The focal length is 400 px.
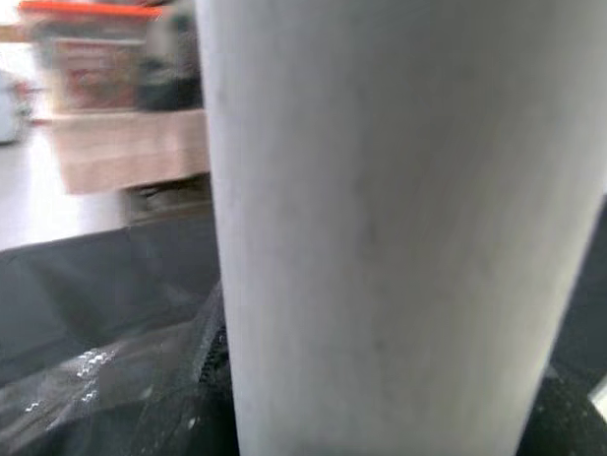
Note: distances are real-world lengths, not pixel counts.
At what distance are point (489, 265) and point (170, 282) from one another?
405mm

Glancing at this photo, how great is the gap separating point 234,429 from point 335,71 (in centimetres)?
5.5

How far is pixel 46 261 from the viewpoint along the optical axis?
1.461 ft

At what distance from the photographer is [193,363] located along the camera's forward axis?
0.063 meters

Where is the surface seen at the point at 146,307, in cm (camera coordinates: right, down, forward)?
(-14.9, 7.5, 37.8)

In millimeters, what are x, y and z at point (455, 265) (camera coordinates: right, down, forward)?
(17, 4, 44)

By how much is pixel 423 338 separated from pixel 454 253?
0.038 ft

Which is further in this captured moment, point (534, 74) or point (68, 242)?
point (68, 242)

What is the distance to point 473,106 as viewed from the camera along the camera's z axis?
37 mm

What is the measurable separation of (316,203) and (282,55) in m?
0.015

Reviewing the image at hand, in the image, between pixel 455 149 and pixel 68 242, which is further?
pixel 68 242

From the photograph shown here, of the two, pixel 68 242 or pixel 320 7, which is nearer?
pixel 320 7

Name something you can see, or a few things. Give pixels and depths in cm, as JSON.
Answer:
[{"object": "leg", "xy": [401, 228], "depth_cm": 4.2}]

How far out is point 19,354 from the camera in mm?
330

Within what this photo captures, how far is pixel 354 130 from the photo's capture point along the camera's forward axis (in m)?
0.039

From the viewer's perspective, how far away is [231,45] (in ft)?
0.134

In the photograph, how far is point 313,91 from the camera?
0.038 m

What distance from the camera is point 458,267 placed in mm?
44
